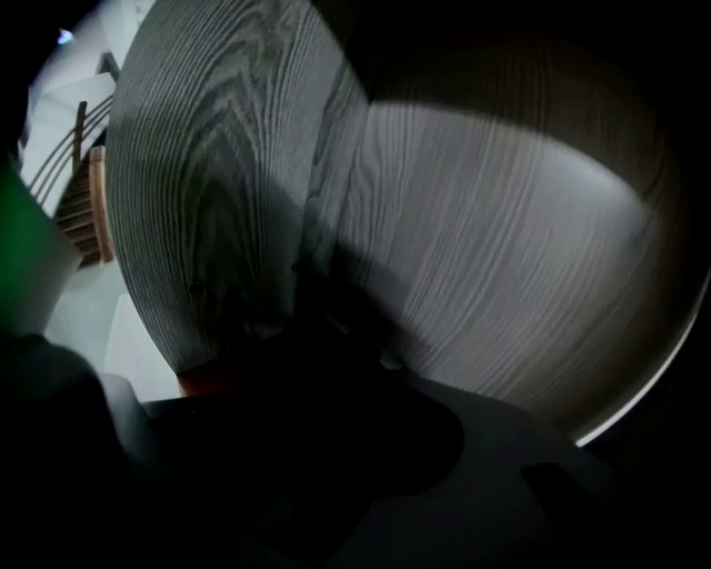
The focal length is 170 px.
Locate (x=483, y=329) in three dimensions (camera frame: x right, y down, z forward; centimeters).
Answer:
(7.3, 2.5, 8.1)

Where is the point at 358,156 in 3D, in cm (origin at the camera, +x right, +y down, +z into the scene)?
(0.1, -8.9, 9.9)

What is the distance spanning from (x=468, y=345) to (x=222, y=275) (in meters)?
0.15

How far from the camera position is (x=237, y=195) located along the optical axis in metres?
0.06

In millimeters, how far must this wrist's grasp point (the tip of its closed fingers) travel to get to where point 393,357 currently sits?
47

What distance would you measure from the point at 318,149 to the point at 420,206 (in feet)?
0.22

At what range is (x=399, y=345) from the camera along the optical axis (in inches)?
4.91

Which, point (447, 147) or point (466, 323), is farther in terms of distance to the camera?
point (466, 323)

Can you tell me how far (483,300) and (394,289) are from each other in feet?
0.18

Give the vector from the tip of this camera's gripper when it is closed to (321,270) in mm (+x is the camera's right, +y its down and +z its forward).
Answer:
(-22, -65, 29)

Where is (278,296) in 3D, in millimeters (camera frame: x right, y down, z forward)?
(-57, 8, 114)

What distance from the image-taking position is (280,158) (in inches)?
2.74

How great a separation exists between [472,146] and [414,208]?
0.05 metres

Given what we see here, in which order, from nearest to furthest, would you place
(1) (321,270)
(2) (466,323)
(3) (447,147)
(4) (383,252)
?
(3) (447,147) < (2) (466,323) < (4) (383,252) < (1) (321,270)

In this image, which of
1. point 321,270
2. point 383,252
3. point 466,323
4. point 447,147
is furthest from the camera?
point 321,270

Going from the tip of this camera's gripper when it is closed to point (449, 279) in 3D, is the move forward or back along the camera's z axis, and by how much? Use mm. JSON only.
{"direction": "back", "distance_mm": 18}

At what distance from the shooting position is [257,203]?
0.07 metres

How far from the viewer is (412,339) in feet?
0.38

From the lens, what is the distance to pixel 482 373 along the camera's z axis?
0.279 ft

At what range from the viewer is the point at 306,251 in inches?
4.50

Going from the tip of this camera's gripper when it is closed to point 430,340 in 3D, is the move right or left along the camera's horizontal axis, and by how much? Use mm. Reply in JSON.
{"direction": "right", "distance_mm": 57}

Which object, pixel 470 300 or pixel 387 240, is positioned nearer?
pixel 470 300

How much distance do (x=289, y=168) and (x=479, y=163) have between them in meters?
0.10

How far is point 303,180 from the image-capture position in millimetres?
86

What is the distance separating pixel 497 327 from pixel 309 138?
0.15 meters

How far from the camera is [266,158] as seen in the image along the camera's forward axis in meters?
0.07

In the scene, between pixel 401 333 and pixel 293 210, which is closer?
pixel 293 210
